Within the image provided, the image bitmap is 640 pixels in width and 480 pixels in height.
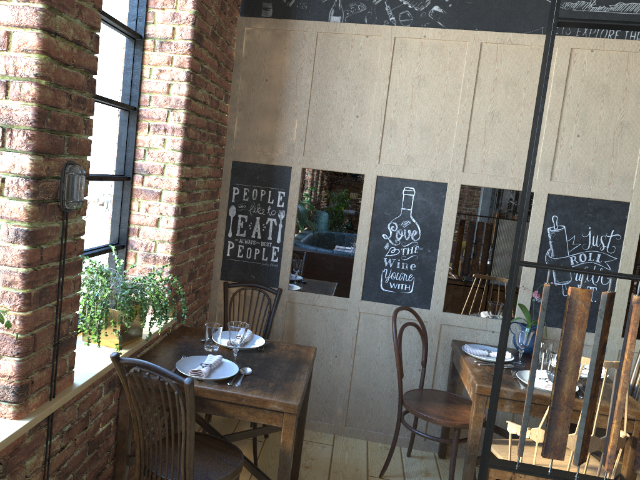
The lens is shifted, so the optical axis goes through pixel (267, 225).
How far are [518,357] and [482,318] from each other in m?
0.29

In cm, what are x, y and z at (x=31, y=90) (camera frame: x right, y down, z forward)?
(-64, -36, 149)

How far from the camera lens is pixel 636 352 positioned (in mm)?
3139

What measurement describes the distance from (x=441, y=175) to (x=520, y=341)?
1.01 meters

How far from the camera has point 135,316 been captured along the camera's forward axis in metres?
2.34

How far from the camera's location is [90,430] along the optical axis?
2053 millimetres

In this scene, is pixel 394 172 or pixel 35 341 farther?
pixel 394 172

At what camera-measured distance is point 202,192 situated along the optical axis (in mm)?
3096

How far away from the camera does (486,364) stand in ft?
9.40

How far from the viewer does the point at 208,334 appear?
2.61m

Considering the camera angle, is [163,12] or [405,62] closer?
[163,12]

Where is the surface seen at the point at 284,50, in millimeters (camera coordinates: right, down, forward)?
(97, -1069, 3354)

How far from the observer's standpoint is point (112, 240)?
2708 millimetres

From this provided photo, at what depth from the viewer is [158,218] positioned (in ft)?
8.99

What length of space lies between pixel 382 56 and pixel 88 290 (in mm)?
2124

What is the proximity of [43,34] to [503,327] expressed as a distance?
152cm

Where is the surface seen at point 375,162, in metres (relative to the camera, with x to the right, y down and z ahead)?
(0.65, -0.38, 3.30)

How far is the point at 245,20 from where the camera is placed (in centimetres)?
337

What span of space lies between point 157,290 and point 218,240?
41.2 inches

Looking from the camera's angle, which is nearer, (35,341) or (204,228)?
(35,341)

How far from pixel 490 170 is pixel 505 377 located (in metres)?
1.18

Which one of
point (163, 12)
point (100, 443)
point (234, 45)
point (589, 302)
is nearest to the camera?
point (589, 302)

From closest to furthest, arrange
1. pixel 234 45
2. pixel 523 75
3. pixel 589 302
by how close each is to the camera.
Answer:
pixel 589 302
pixel 523 75
pixel 234 45
